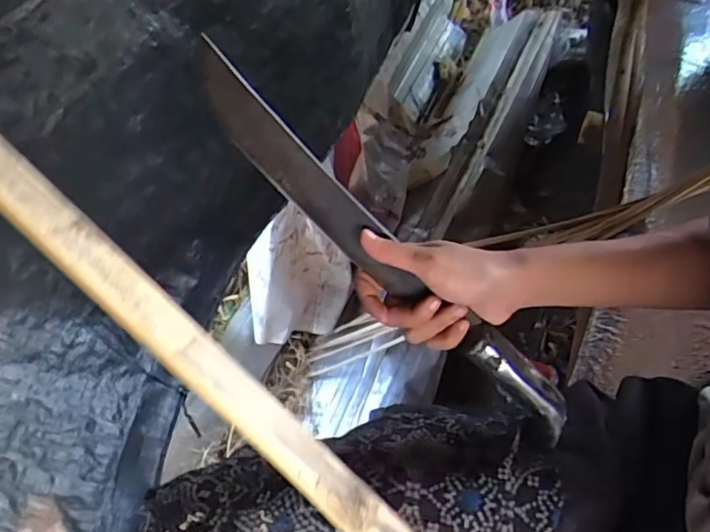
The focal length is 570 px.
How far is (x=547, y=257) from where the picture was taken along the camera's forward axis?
413 mm

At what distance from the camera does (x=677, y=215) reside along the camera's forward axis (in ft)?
2.33

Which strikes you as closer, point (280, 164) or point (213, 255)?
point (280, 164)

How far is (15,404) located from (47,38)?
0.36m

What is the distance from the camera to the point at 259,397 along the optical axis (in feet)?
1.08

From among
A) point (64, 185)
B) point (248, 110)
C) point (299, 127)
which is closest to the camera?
point (248, 110)

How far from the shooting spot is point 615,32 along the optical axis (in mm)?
990

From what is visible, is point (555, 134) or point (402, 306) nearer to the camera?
point (402, 306)

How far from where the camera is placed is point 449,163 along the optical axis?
1.43 m

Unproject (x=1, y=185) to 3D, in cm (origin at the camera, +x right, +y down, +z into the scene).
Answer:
(-19.6, -4.5, 31.8)

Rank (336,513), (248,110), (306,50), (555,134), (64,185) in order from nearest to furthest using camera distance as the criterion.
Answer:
(336,513) < (248,110) < (64,185) < (306,50) < (555,134)

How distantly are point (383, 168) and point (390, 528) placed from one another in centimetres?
126.6

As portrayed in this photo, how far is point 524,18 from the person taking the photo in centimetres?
170.1

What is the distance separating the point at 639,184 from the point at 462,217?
564mm

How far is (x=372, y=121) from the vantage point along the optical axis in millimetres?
1459

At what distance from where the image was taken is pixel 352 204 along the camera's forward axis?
1.330ft

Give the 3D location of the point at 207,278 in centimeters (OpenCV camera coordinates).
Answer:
(-21.3, 1.9, 83.2)

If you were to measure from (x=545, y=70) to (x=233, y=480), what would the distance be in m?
1.46

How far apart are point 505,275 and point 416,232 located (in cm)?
92.6

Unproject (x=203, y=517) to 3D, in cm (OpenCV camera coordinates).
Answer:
(-10.4, 17.2, 39.3)

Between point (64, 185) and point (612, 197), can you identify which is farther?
point (612, 197)

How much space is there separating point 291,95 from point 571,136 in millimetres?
964

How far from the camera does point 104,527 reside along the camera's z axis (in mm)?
555
